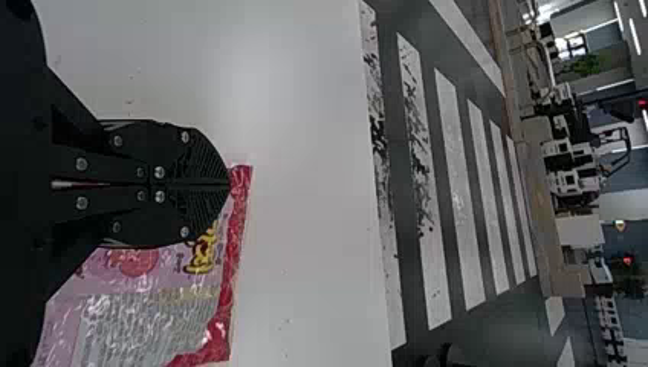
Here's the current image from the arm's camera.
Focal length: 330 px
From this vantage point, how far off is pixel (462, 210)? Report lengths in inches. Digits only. 122
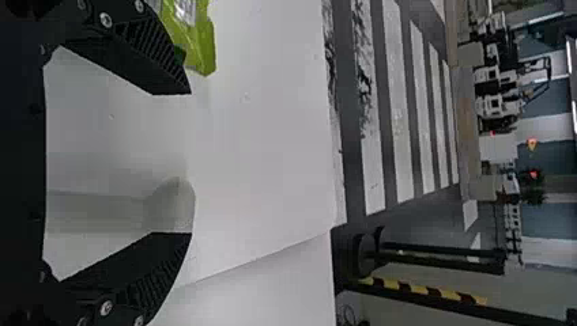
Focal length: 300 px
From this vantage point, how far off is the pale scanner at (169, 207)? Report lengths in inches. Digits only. 12
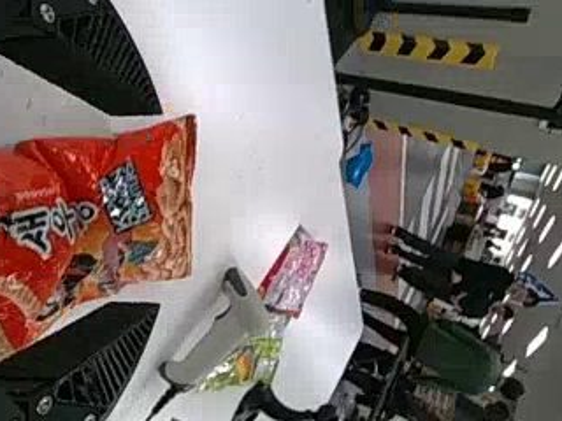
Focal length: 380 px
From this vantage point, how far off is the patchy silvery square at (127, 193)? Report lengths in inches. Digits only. 12
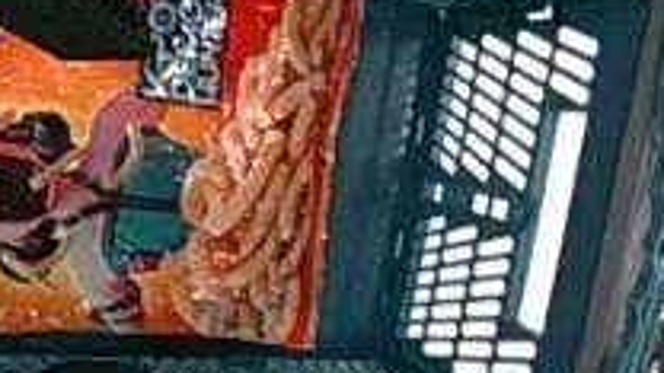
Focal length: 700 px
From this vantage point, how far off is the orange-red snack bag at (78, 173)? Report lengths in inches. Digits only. 10
